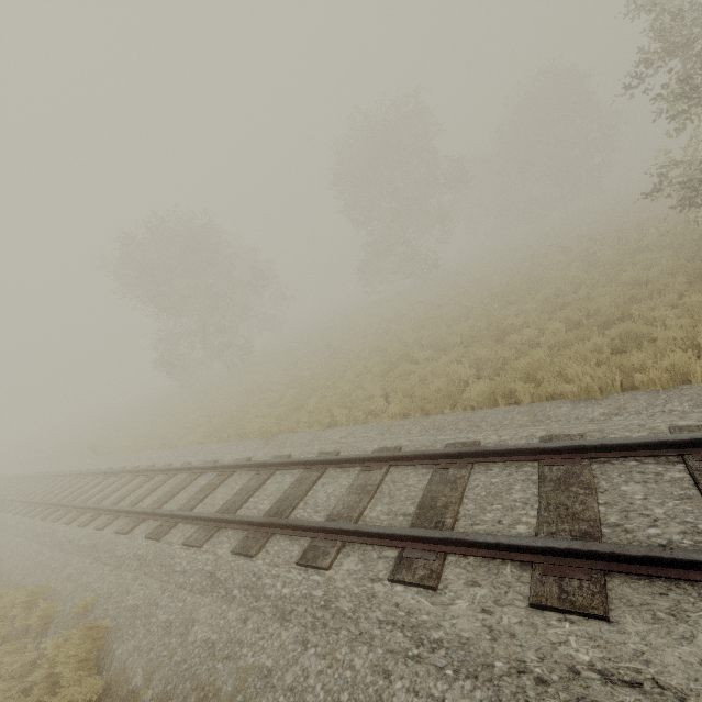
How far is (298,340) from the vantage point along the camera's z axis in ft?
99.3

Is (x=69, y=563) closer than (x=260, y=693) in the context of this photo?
No

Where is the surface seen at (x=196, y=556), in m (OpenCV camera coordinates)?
(-2.48, 3.29, 5.63)

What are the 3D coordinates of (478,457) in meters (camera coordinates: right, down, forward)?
(1.81, 1.51, 4.99)

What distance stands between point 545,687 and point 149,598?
17.8 feet

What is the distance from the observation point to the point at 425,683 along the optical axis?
289 centimetres

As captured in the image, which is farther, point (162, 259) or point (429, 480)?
point (162, 259)

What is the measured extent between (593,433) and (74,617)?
8.44 metres

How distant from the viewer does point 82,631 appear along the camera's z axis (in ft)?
16.1

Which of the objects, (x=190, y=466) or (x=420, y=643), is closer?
(x=420, y=643)

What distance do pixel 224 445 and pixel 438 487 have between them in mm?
8069

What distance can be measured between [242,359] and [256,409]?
11474 millimetres

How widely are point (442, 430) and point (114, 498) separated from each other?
30.7 ft

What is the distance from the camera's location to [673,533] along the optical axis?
3084 millimetres

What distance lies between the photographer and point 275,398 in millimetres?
14199

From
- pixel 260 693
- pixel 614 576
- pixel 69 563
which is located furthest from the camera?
pixel 69 563

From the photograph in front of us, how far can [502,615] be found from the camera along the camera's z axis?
9.86 feet

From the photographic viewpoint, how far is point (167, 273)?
22344 millimetres

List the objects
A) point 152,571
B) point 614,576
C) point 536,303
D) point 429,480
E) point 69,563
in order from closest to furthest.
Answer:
1. point 614,576
2. point 429,480
3. point 152,571
4. point 69,563
5. point 536,303

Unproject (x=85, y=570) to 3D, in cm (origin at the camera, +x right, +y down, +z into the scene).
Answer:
(-526, 434, 694)

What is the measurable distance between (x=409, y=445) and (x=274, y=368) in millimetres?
17121

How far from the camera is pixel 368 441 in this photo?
7.36 metres
